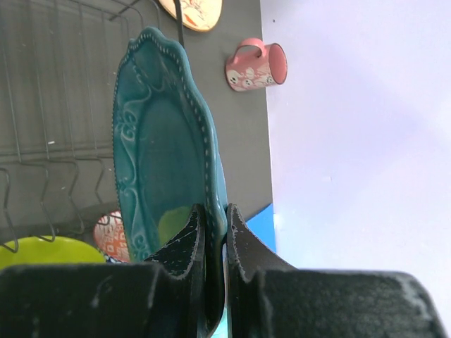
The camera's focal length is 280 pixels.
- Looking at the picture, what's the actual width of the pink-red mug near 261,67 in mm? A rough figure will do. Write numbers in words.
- one hundred thirty-six millimetres
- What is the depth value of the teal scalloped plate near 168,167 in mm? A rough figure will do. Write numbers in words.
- one hundred ninety-nine millimetres
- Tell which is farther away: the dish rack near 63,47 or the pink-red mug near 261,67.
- the pink-red mug
